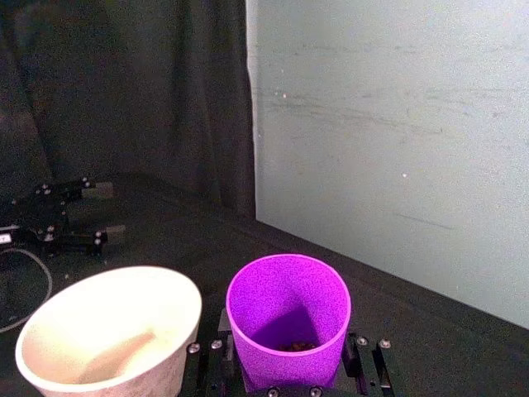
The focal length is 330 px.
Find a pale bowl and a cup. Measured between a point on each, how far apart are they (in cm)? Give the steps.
Pale bowl: at (49, 330), depth ≈ 26.5 cm
Cup: at (288, 310), depth ≈ 16.6 cm
Difference in the image plane ≈ 19.5 cm
Depth difference = 26.5 - 16.6 = 9.9 cm
Straight-line distance = √(difference in the image plane² + depth difference²) = √(19.5² + 9.9²) = 21.9 cm
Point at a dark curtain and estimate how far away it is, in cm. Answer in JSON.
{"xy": [125, 98], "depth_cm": 77.7}
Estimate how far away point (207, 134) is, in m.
0.89
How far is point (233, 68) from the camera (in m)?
0.82
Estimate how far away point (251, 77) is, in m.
0.86
